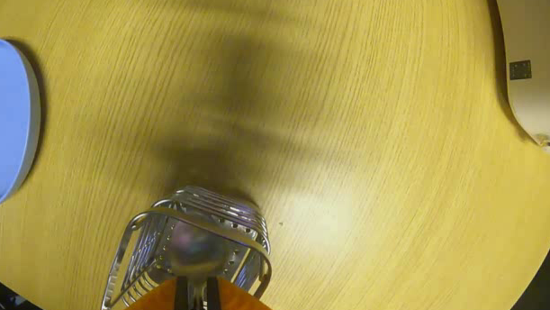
How much distance separates the camera from the spot at (33, 170) in mm?
218mm
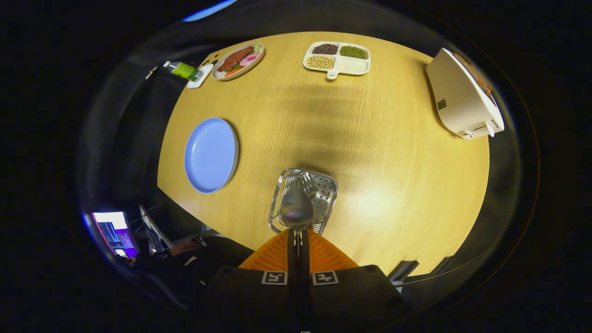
How much distance separates the camera from the round pale wooden tabletop located at (370, 138) in mm?
251mm
